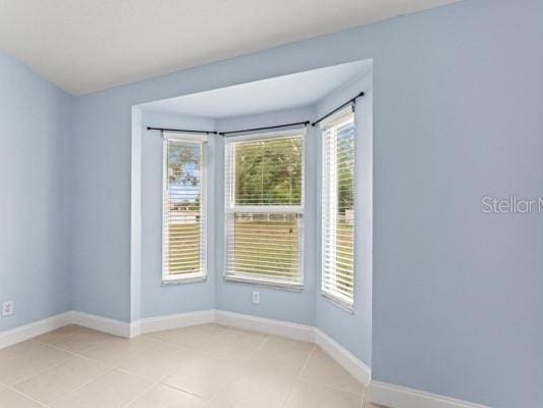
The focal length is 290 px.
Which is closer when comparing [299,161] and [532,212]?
[532,212]

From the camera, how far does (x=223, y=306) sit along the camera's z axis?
10.6 feet

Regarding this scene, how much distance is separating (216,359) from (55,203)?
2.34 m

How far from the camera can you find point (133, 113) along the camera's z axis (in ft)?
9.67

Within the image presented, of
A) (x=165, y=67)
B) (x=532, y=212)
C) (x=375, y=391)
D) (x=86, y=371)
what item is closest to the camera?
(x=532, y=212)

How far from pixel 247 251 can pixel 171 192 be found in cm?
104

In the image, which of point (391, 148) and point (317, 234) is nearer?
point (391, 148)

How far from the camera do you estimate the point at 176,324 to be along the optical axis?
10.2 feet

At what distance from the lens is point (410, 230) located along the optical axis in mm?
1874

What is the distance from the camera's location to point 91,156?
3142 mm

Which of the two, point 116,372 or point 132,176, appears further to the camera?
point 132,176

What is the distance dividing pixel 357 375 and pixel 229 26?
2746 millimetres

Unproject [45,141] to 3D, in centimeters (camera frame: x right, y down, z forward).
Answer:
(-232, -64, 300)

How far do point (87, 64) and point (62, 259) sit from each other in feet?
6.64

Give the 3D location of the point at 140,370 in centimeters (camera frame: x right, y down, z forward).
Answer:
(-103, 130, 228)

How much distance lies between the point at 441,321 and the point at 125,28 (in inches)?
120

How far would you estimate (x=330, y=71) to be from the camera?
217 cm

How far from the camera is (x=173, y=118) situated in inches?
125

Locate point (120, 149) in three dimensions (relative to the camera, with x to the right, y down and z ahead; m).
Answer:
(-1.53, -0.56, 2.98)

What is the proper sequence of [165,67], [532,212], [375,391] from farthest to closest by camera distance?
[165,67], [375,391], [532,212]

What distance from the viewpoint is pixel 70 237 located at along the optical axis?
324cm

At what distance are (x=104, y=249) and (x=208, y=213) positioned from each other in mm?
1120

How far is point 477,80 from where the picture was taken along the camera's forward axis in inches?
68.1
